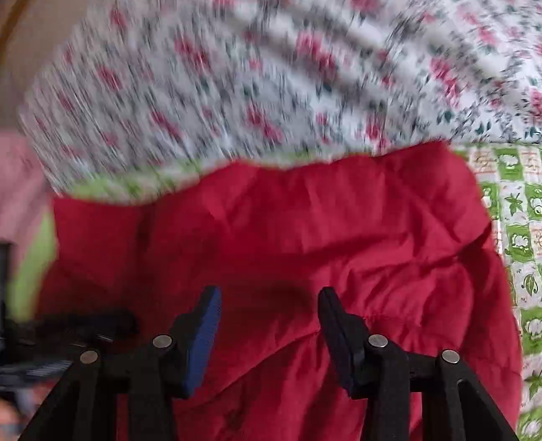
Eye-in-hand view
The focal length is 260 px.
Q: Could you estimate how far point (184,376) is from the camera? [cm]
A: ~6.3 cm
Q: Tell me the distance from the camera to point (293,135). [cm]
A: ~31.3 cm
Q: Next, the distance between point (254,31) and point (131,36). [cm]
A: ~16.6 cm
Q: Which one's further back, point (197,154) or point (254,31)?
A: point (197,154)
Q: is point (163,114) nearer to camera compared to point (176,353)
Reply YES or NO.
A: NO
Q: Give me the range from the camera to point (131,36). [cm]
A: ~23.3 cm
Q: Estimate how far point (163,114) lies from point (176,353) in the physical scene. [cm]
A: ~33.8 cm
